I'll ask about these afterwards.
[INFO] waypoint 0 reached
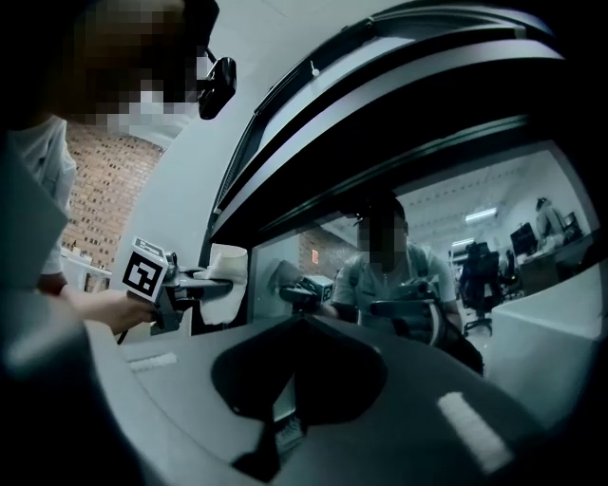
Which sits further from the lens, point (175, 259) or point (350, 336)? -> point (175, 259)
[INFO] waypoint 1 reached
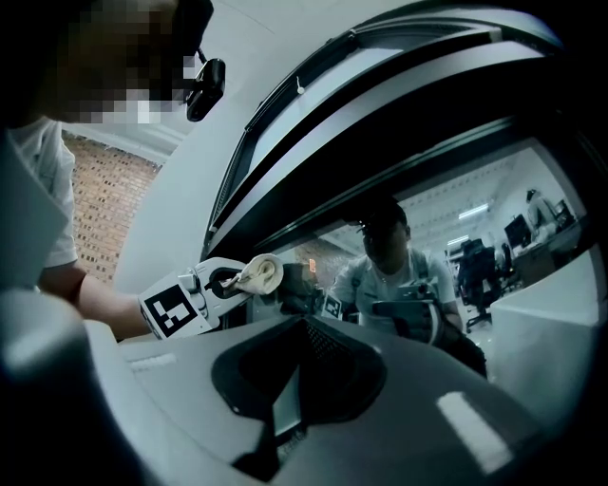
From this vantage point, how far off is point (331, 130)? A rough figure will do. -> 15 cm
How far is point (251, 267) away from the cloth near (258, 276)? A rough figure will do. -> 2 cm
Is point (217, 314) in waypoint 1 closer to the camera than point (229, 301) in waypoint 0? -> yep
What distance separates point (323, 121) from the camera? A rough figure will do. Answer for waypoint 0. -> 15 cm
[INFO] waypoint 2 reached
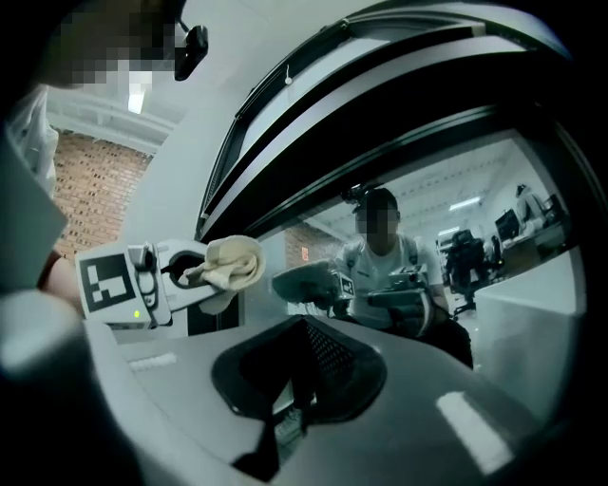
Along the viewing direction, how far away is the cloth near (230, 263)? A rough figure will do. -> 17 cm
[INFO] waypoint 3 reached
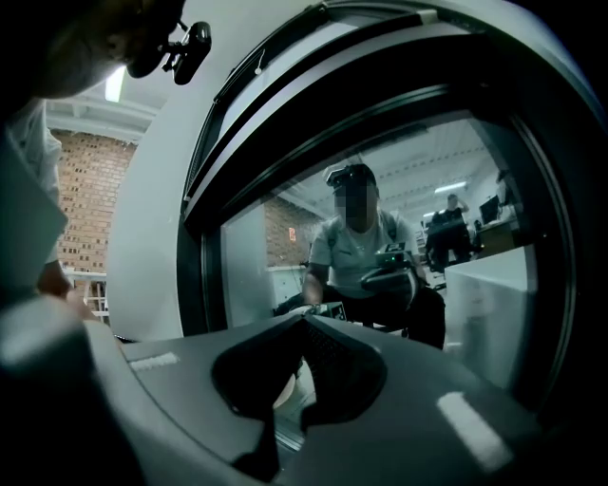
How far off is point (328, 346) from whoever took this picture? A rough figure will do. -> 7 cm
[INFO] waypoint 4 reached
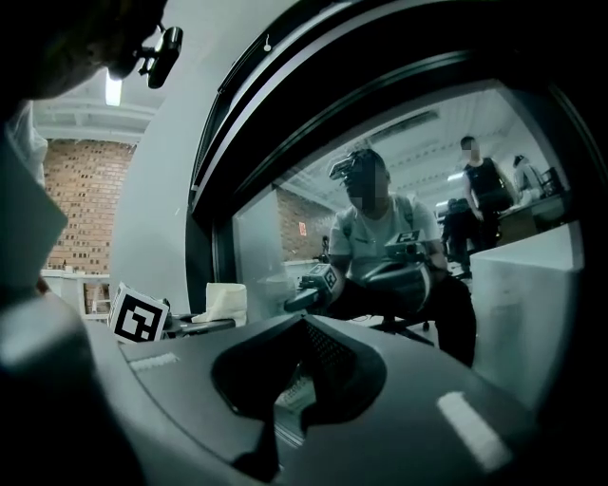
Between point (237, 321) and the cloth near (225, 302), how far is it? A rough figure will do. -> 5 cm
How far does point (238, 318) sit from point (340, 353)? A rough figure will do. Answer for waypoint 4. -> 25 cm
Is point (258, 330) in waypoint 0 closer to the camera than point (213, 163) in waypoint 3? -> yep
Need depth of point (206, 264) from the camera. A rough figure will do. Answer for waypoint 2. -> 16 cm
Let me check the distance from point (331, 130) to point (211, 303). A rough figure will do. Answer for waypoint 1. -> 29 cm
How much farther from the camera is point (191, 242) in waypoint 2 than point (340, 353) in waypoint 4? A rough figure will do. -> 12 cm
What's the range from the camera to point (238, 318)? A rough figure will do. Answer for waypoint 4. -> 24 cm
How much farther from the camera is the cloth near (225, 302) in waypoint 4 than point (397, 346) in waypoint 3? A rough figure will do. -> 17 cm
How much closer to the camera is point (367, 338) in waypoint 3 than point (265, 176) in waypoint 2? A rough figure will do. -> 15 cm
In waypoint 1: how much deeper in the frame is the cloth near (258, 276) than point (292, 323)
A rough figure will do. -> 14 cm
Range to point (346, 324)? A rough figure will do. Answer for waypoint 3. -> 8 cm
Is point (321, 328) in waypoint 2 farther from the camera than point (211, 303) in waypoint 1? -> nope
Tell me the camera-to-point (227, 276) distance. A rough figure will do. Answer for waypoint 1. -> 25 cm
